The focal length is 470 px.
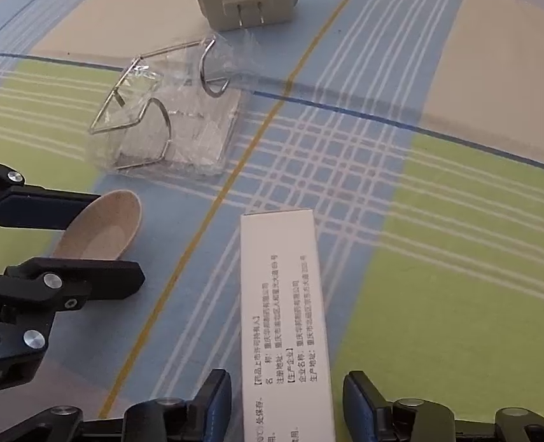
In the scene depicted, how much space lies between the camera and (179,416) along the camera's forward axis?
0.092 meters

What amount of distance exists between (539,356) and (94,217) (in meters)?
0.185

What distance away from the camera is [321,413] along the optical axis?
10.3 cm

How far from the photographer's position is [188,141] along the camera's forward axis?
22.8 centimetres

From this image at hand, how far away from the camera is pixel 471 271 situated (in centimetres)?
17.7

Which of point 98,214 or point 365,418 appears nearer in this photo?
point 365,418

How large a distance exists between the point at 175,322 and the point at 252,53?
0.165m

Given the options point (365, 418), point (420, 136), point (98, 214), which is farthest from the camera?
point (420, 136)

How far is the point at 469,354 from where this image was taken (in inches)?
6.27

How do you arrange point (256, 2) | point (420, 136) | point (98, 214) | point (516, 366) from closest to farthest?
point (516, 366) < point (98, 214) < point (420, 136) < point (256, 2)

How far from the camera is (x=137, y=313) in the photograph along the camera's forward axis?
7.19 inches

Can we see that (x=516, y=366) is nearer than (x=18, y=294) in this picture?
No

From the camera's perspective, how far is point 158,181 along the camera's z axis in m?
0.220

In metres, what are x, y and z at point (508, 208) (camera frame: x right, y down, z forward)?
(0.105, -0.007, 0.192)

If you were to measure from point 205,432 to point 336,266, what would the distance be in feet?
0.347

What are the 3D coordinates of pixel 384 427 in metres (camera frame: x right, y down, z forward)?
(0.023, 0.042, 0.089)

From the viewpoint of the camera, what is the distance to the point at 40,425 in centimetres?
7.6

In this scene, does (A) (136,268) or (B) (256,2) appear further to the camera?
(B) (256,2)

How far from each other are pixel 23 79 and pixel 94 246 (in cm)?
18.3

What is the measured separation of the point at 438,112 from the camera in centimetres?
22.7

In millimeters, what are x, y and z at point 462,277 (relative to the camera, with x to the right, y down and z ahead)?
(75, 21, 177)

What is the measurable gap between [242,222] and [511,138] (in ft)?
0.509

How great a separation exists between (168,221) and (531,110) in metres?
0.195
